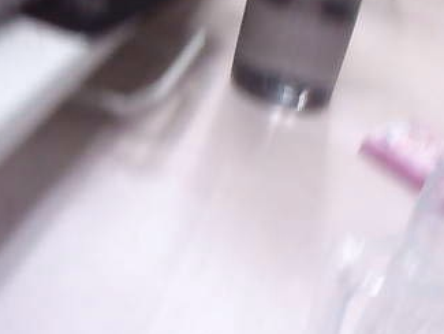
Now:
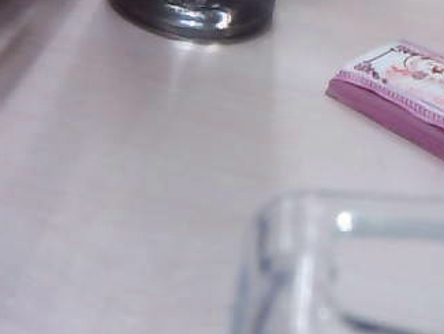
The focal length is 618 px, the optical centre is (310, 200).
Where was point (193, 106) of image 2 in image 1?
[280, 151]
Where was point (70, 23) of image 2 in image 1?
[211, 94]
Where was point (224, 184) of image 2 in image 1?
[295, 196]
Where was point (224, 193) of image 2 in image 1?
[295, 201]
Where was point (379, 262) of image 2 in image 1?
[374, 248]
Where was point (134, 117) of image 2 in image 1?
[248, 154]
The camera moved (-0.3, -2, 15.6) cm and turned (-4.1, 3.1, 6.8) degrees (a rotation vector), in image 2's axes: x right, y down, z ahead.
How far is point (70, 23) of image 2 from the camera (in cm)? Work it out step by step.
Match in image 1: (211, 94)
Lens distortion: small
Corrected for the turn = (211, 94) rotated by (4.1, -3.1, -6.8) degrees = (160, 61)
Parallax in x = 160 - 70 = 90 px
Pixels from centre = 160 - 310 = -150 px
Depth = (focal length * move right - pixels from centre * move ahead) / parallax = (618 * (-0.3) - (-150) * 15.6) / 90 = (-185.4 - (-2340)) / 90 = 2154.6 / 90 = 23.9 cm
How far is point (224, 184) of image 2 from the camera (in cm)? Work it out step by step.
Match in image 1: (295, 196)
Lens distortion: small
Corrected for the turn = (295, 196) rotated by (4.1, -3.1, -6.8) degrees = (258, 156)
Parallax in x = 258 - 224 = 34 px
Pixels from centre = 258 - 310 = -52 px
Depth = (focal length * move right - pixels from centre * move ahead) / parallax = (618 * (-0.3) - (-52) * 15.6) / 34 = (-185.4 - (-811.2)) / 34 = 625.8 / 34 = 18.4 cm
